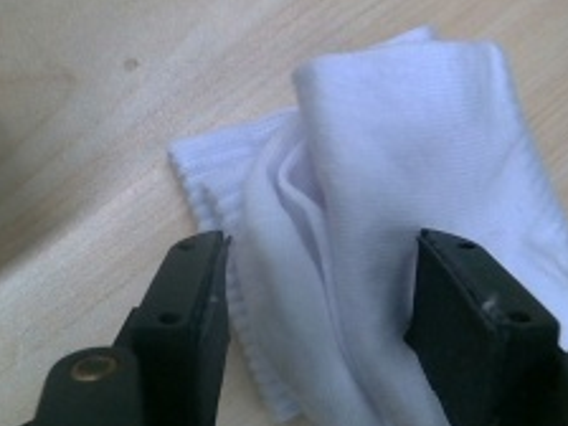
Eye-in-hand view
the sock at pixel x=391, y=280 z-depth:
3.8 inches
closest to lens, pixel x=13, y=325 or pixel x=561, y=399:
pixel x=561, y=399
more remote of pixel x=406, y=19 and pixel x=480, y=280:
pixel x=406, y=19
pixel x=323, y=36 depth:
5.9 inches
camera depth of pixel x=485, y=320:
2.8 inches
pixel x=90, y=262 depth (from camera):
5.1 inches
the sock at pixel x=391, y=280 to pixel x=480, y=280 straight line:
0.8 inches
